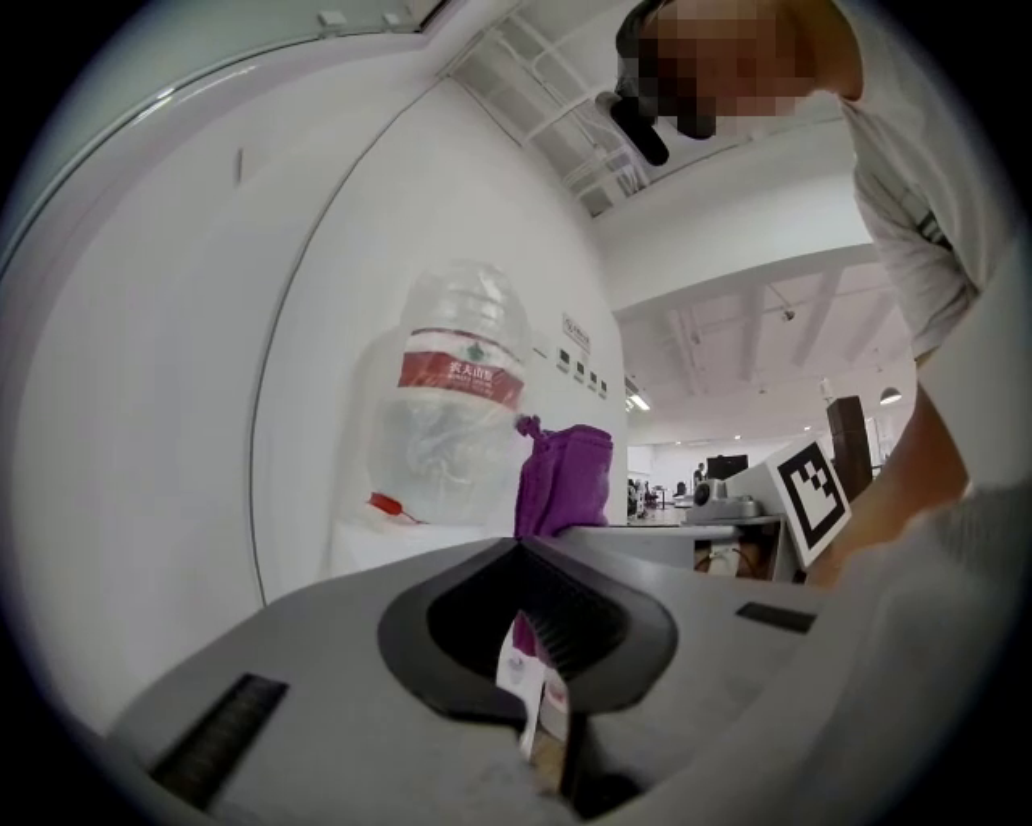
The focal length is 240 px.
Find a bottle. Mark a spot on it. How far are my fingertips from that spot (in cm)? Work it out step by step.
Where the fingertips would meet: pixel (532, 525), depth ≈ 11.0 cm
Bottle: pixel (442, 460), depth ≈ 30.7 cm
Forward = object depth − fingertip depth = 30.7 − 11.0 = 19.7 cm
Right of the fingertips ≈ -10.4 cm
Down from the fingertips ≈ 0.8 cm
Distance = √(forward² + right² + down²) = √(19.7² + (-10.4)² + 0.8²) = 22.3 cm
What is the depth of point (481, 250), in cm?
74.3
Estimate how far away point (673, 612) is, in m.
0.042
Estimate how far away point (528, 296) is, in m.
0.907
